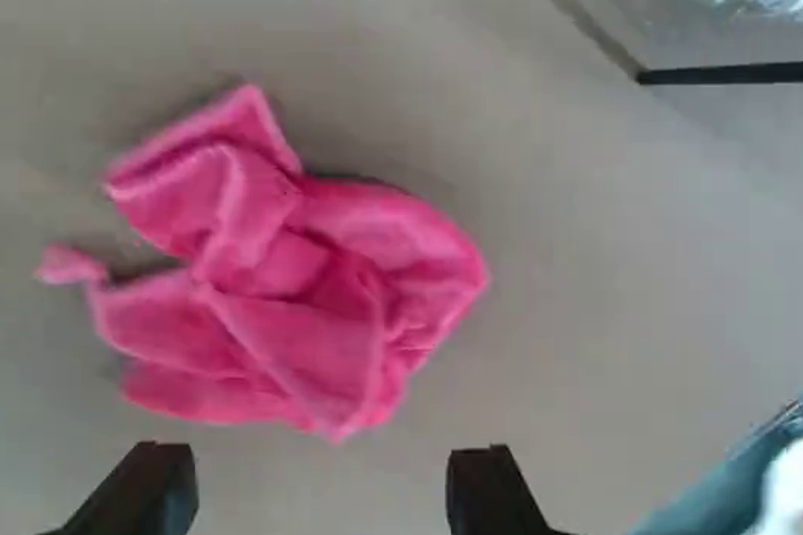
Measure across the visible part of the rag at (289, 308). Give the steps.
Actual size ≈ 15.8 cm
Edges: (108, 175), (403, 393)
Size in pixels = sqrt((403 - 108)^2 + (393 - 175)^2) = 367 px
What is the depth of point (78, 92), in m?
0.21
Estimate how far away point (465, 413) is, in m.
0.30
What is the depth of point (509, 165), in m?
0.24
